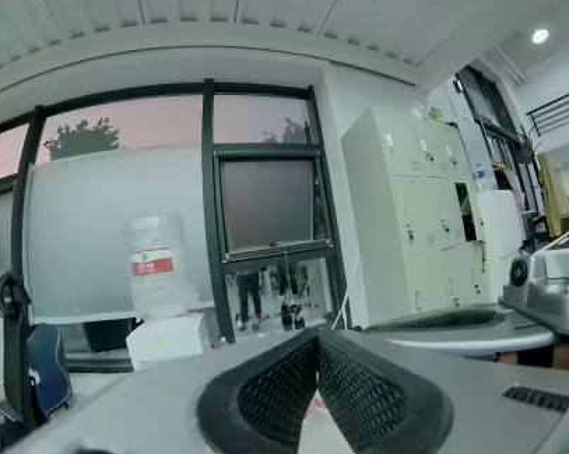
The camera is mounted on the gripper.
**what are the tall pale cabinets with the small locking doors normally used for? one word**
Storage

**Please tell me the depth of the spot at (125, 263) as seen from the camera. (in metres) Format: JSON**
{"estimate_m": 1.37}

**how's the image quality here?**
A bit soft, with wide-angle distortion.

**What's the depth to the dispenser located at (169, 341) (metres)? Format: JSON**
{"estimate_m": 0.74}

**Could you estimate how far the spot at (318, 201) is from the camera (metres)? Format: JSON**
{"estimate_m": 1.77}

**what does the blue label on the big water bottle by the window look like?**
The label on that bottle is red and white, not blue.

